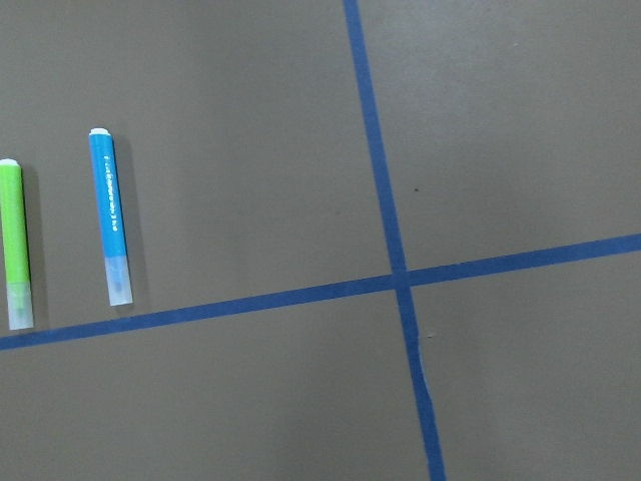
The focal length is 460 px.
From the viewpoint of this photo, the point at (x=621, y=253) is 28 cm away.
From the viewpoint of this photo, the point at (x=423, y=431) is 29 cm away.
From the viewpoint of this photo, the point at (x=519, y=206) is 29 cm away.
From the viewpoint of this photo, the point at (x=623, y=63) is 29 cm away.
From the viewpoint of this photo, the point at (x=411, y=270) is 30 cm away.
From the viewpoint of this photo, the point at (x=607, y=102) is 29 cm away.
